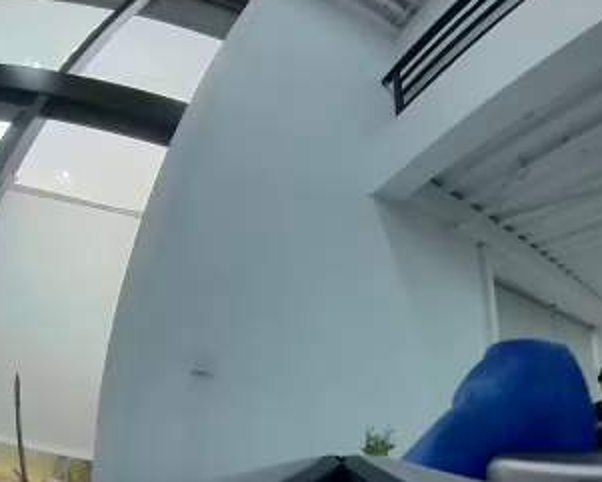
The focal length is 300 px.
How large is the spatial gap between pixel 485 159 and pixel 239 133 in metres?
1.45

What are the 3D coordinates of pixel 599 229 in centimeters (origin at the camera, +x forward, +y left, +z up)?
(188.1, -248.4, 22.8)

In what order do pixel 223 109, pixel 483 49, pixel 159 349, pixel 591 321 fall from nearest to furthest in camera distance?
pixel 159 349
pixel 483 49
pixel 223 109
pixel 591 321

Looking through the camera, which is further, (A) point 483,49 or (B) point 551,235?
(B) point 551,235

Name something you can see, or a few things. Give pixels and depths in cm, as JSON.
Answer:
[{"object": "blue cloth", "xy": [515, 405], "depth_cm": 10.0}]

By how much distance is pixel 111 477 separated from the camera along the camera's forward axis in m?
0.76

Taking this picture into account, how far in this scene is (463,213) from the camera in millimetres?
1976

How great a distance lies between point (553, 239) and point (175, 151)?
2899 millimetres

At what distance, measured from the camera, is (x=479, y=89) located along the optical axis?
1.18m

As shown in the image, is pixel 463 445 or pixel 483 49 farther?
pixel 483 49

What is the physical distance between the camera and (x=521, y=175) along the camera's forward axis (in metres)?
1.68

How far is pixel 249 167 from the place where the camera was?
4.966ft

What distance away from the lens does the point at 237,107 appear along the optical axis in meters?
1.64

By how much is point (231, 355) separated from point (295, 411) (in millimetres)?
359

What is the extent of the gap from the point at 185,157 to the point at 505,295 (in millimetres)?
2705

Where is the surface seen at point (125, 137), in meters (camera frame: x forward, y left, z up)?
(1.667, 1.021, 0.631)

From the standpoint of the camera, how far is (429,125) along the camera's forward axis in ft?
4.79

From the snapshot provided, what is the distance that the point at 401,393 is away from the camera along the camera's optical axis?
52.92 inches
